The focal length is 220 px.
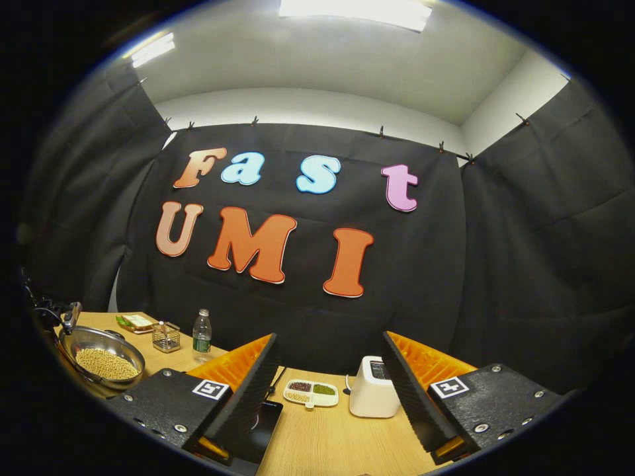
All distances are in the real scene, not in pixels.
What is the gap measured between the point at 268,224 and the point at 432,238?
0.68 metres

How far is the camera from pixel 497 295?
57.2 cm

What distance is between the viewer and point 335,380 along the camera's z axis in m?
0.60

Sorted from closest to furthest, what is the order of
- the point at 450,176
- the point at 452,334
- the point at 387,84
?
the point at 452,334, the point at 450,176, the point at 387,84

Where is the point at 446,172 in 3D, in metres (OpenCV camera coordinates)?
(0.653, -0.390, 0.911)

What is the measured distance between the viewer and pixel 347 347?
731mm

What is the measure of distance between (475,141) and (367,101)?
1.25 metres

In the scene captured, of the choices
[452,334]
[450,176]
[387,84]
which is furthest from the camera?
[387,84]

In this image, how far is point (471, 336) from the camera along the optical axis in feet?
1.98

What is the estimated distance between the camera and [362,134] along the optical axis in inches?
40.03

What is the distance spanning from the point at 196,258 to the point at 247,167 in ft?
1.74

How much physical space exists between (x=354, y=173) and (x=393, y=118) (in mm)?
1533

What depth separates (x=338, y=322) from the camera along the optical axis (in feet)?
2.50

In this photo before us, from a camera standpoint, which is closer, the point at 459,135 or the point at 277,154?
the point at 277,154

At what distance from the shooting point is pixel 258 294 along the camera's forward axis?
2.626 ft

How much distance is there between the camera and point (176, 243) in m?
0.85

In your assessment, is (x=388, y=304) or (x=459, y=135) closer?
(x=388, y=304)

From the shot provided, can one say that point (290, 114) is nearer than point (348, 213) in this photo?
No

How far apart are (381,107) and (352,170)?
163.4 cm

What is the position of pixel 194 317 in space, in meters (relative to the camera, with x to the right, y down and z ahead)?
(-0.559, 0.397, 0.783)

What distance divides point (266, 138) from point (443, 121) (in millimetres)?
2109

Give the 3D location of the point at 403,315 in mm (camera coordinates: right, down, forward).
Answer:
(331, 339, 735)

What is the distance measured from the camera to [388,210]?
33.57 inches
